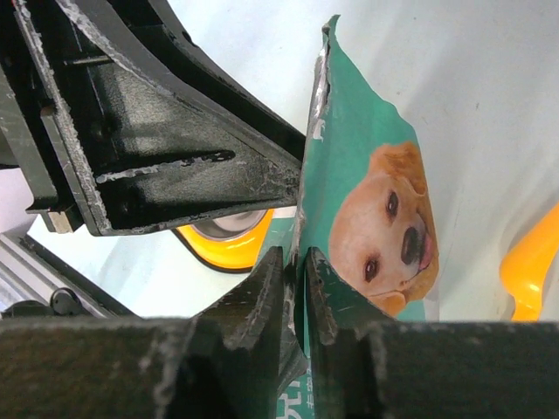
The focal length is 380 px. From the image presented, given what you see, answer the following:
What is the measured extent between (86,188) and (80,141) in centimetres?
1.7

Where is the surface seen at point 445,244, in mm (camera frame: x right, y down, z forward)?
(201, 43, 445)

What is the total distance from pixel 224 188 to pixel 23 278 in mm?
696

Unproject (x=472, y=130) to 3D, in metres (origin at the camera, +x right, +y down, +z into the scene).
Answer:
(0.249, -0.102, 0.471)

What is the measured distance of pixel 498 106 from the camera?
468mm

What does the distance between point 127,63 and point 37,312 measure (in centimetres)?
49.7

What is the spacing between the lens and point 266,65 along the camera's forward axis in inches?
24.43

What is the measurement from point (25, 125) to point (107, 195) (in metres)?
0.03

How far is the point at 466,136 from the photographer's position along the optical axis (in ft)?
1.55

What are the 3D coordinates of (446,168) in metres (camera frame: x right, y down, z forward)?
(0.214, -0.053, 0.470)

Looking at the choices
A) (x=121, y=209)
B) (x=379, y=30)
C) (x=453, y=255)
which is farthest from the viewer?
(x=379, y=30)

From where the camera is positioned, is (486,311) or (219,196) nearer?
(219,196)

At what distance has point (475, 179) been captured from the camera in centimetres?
45.3

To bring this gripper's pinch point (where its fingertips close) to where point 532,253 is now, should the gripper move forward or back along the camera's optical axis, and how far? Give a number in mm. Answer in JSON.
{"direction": "forward", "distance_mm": 214}

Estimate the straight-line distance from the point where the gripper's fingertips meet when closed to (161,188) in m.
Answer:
0.06

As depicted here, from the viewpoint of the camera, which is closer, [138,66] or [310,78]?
[138,66]

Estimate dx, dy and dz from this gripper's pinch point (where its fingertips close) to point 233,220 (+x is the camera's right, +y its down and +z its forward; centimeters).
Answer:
(-6.8, -0.3, 37.1)

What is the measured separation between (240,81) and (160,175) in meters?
0.52

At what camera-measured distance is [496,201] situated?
43.8cm

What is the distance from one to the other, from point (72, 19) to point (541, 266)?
414 millimetres

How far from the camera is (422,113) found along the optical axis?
50.1 cm

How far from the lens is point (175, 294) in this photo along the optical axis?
561mm

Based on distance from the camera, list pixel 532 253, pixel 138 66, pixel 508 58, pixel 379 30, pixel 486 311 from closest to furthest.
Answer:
1. pixel 138 66
2. pixel 532 253
3. pixel 486 311
4. pixel 508 58
5. pixel 379 30

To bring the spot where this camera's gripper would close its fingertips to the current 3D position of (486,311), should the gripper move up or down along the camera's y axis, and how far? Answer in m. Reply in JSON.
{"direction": "down", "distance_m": 0.097}

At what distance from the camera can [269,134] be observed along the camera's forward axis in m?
0.16

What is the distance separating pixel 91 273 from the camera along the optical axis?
2.071 feet
